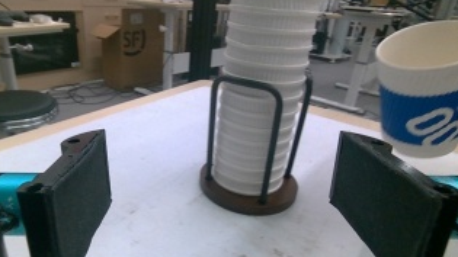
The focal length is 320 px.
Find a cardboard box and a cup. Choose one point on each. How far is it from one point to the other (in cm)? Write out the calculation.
Cardboard box: pixel (133, 39), depth ≈ 255.7 cm
Cup: pixel (435, 55), depth ≈ 25.8 cm
Gap in the image plane ≈ 104.3 cm
Depth gap = 255.7 − 25.8 = 229.9 cm
Straight-line distance = √(gap in the image plane² + depth gap²) = √(104.3² + 229.9²) = 252.5 cm
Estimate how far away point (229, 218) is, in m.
0.30
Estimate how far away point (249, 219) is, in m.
0.30
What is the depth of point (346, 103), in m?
2.70
